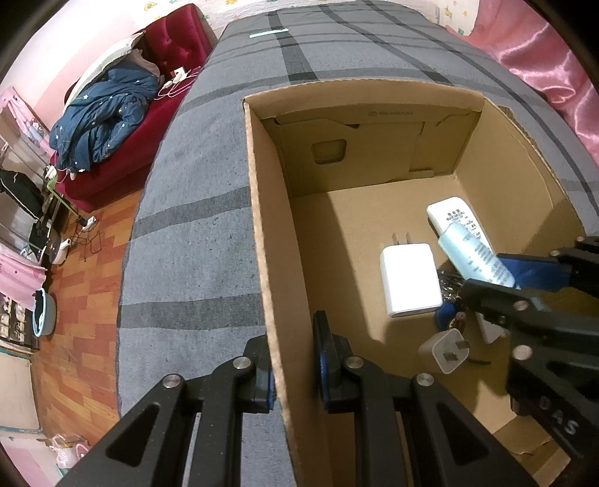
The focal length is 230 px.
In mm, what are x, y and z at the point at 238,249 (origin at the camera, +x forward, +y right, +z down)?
(211, -53, -9)

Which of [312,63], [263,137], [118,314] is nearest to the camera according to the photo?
[263,137]

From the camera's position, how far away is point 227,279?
0.659 ft

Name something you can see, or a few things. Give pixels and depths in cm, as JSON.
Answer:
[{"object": "blue tag", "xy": [447, 312], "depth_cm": 15.1}, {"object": "grey plaid bed cover", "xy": [195, 224], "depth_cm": 23.3}]

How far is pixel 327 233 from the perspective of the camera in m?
0.20

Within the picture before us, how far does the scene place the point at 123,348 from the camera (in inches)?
7.57

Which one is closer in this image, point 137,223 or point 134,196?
point 137,223

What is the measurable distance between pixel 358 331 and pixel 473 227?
0.463ft

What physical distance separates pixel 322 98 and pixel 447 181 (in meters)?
0.18

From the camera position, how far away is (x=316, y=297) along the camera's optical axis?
184mm

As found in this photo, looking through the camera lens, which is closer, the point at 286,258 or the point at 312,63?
the point at 286,258

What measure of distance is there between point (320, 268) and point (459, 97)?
203 millimetres

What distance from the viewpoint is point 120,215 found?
113.6cm

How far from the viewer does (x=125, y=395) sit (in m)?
0.17

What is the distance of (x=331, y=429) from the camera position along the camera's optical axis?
0.460 feet

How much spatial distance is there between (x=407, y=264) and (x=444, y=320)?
5.7 cm

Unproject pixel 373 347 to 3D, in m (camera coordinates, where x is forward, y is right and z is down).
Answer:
(0.162, 0.061, 0.068)

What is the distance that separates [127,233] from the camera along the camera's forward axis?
1.06m
